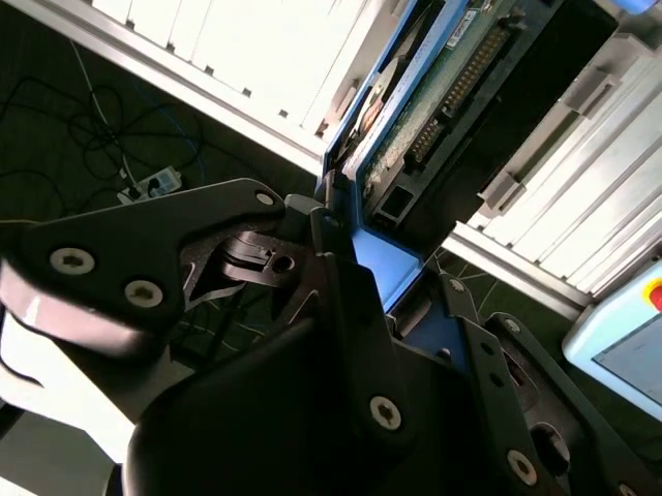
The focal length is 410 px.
Prompt: How far are point (301,20) and point (31,308) from each other?
[A] 356 mm
[B] 192 mm
Response: A

Prompt: Let me know the depth of point (301,20).
[A] 74 mm
[B] 125 mm
[C] 354 mm
[D] 210 mm
Response: C

Prompt: Which is at less depth: point (251,264) or point (66,312)?
[A] point (251,264)
[B] point (66,312)
Response: B

Prompt: What is the depth value of point (521,267)?
[A] 459 mm
[B] 902 mm
Response: A

Prompt: What's the depth of point (31,308) in this frame?
[A] 33 mm
[B] 128 mm
[C] 65 mm
[D] 16 mm
Response: C

Prompt: i need the depth for point (352,366)
[A] 37 mm
[B] 141 mm
[C] 72 mm
Response: C

Prompt: i need the depth for point (375,360)
[A] 346 mm
[B] 737 mm
[C] 77 mm
[D] 163 mm
Response: C

